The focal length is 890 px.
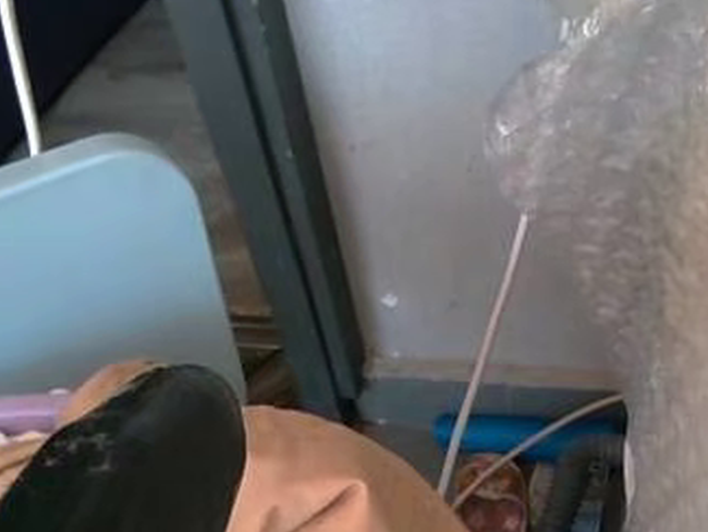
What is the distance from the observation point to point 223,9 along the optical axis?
0.731m

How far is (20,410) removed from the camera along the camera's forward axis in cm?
35.1

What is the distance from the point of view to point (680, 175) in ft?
0.561

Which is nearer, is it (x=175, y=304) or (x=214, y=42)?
(x=175, y=304)

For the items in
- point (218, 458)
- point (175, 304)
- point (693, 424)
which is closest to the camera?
point (218, 458)

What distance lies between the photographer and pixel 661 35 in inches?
6.20

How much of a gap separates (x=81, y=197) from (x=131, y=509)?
0.355 metres

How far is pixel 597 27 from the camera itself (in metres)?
0.167

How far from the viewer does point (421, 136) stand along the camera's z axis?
816mm

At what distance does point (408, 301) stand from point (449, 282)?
0.173ft

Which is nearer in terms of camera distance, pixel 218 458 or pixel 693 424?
pixel 218 458

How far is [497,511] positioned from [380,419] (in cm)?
17.5

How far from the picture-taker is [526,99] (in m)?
0.185

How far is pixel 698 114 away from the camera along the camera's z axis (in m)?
0.158

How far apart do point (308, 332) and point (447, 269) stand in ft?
0.531

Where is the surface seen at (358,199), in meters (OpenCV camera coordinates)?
(0.006, -0.063, 0.873)

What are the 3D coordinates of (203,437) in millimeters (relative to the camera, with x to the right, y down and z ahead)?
(-16, 18, 95)

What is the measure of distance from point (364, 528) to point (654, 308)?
3.66 inches

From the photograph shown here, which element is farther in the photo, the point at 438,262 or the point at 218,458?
the point at 438,262

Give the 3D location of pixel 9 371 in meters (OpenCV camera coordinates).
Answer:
(-0.158, 0.050, 0.418)

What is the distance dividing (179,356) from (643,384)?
0.291 m

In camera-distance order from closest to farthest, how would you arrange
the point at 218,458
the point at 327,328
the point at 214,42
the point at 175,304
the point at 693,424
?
the point at 218,458 < the point at 693,424 < the point at 175,304 < the point at 214,42 < the point at 327,328

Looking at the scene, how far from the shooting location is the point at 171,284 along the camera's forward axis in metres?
0.442
